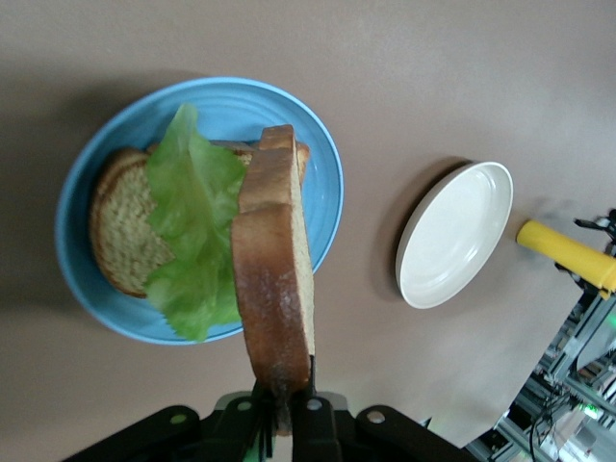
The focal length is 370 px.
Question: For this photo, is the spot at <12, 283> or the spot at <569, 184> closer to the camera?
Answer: spot at <12, 283>

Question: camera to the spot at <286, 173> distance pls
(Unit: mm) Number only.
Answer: 138

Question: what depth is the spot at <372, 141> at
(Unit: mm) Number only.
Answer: 336

